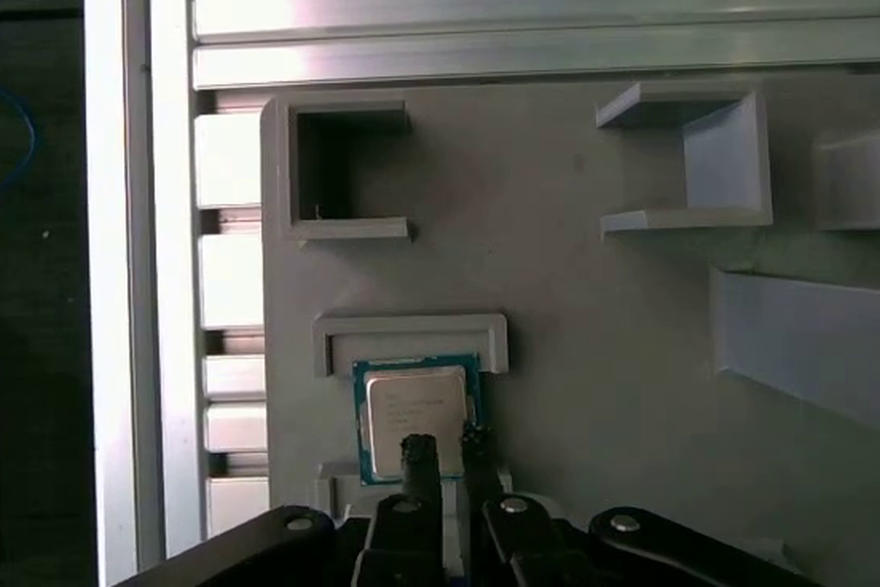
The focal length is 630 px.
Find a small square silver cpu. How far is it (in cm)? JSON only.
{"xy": [408, 402], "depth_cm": 18.6}
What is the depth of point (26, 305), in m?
1.08
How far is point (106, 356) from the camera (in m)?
0.21
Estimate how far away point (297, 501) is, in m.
0.20
